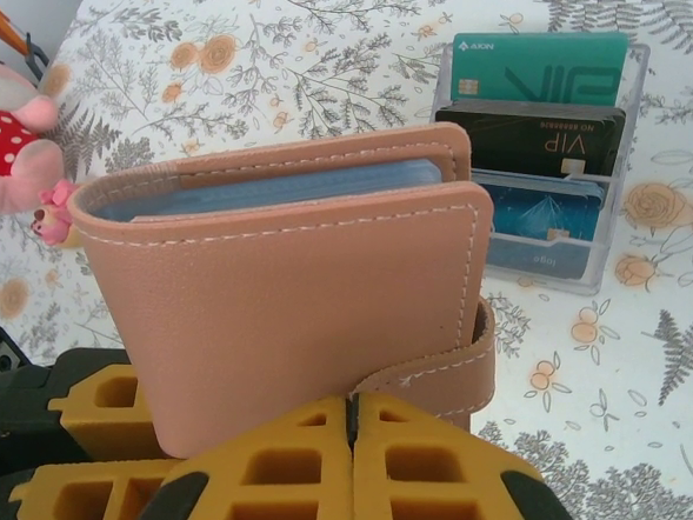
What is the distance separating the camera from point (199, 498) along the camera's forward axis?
5.8 centimetres

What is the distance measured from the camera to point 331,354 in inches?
3.53

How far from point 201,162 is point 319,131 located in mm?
282

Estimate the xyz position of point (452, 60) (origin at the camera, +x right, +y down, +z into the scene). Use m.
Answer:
(0.059, -0.112, 0.256)

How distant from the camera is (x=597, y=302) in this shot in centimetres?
26.1

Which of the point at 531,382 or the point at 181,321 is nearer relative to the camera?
the point at 181,321

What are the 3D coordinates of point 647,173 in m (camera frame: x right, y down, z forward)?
(0.176, -0.050, 0.265)

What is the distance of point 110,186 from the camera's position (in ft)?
0.283

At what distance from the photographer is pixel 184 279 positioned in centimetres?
7.8

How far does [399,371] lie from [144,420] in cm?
6.7

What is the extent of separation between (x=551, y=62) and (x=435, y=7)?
144 mm

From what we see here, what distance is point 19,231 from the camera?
469mm

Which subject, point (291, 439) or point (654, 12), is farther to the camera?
point (654, 12)

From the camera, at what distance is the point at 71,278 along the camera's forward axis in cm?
42.5

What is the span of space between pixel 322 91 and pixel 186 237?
0.320 m

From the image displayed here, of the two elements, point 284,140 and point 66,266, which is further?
point 66,266

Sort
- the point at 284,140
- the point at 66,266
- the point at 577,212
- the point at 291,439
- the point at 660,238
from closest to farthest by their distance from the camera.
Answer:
the point at 291,439
the point at 577,212
the point at 660,238
the point at 284,140
the point at 66,266

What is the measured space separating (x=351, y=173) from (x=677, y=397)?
0.244 m

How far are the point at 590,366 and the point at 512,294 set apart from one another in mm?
57

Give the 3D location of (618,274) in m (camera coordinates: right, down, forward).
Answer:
(0.154, 0.008, 0.261)

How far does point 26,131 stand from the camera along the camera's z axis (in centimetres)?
43.9

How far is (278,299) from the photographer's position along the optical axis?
0.082 metres

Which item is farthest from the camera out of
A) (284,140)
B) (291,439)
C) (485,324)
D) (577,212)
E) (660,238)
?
(284,140)
